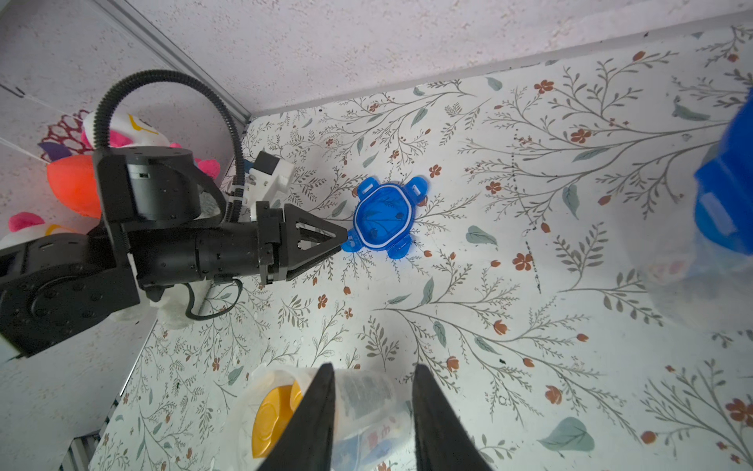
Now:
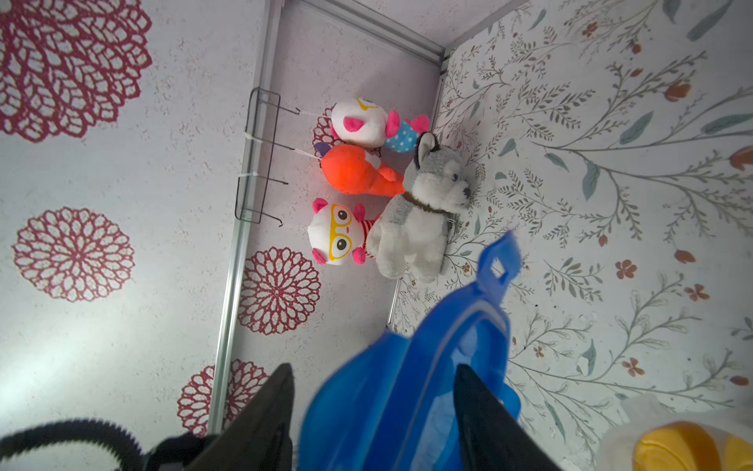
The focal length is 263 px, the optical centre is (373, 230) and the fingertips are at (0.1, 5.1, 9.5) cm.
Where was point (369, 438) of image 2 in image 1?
out of view
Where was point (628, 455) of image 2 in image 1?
[251, 416]
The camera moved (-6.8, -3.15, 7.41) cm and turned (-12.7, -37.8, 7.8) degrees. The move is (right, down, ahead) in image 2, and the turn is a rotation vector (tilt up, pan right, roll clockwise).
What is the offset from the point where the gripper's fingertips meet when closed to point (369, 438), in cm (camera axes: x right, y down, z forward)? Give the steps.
Same point in image 1: out of view, so can't triangulate
Estimated depth ≈ 9.0 cm
Right of the camera ≈ -0.1 cm
Down from the camera ≈ 6.6 cm
Offset = (right, down, depth) - fingertips = (-0.1, 6.6, 9.0) - (0.1, 5.1, 9.5) = (-0.2, 1.5, -0.5) cm
Between the fingers? maybe
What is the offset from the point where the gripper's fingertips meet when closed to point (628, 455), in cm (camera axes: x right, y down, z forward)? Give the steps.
Same point in image 1: (251, 416)
Lens distortion: small
Corrected for the turn = (251, 416) rotated by (12.7, 37.8, -7.8) degrees = (455, 334)
Shift in x = 455 - 628 = -173 px
Pixels from centre = 455 - 373 = 82 px
Depth = (focal length · move right - pixels from centre · move ahead) / shift = (263 · (-6.8) - 82 · 7.41) / (-173) = (-1788.4 - 607.62) / (-173) = -2396.02 / (-173) = 13.8 cm
Right of the camera ≈ 13.4 cm
Down from the camera ≈ 11.0 cm
Offset = (right, down, depth) - fingertips = (13.4, 11.0, 13.8) - (0.1, 5.1, 9.5) = (13.3, 5.9, 4.3) cm
Between the fingers? no
